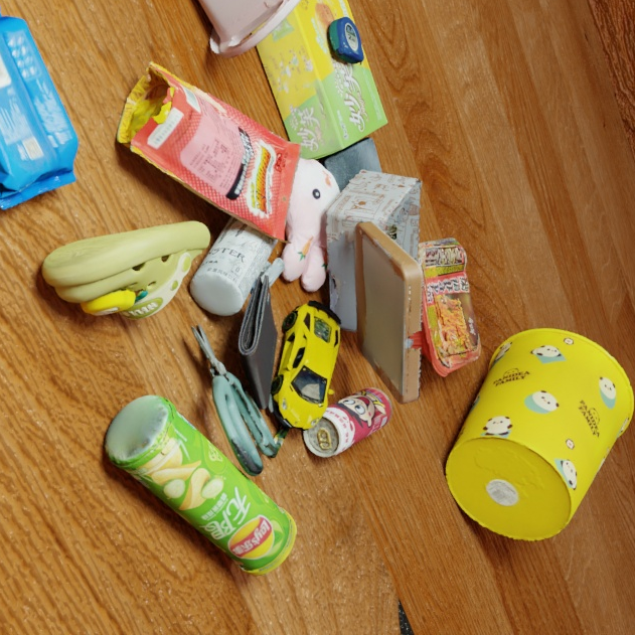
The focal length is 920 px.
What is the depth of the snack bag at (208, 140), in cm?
93.5
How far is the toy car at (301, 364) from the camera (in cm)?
104.2
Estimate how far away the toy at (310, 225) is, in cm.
111.3
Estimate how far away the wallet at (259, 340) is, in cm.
96.9
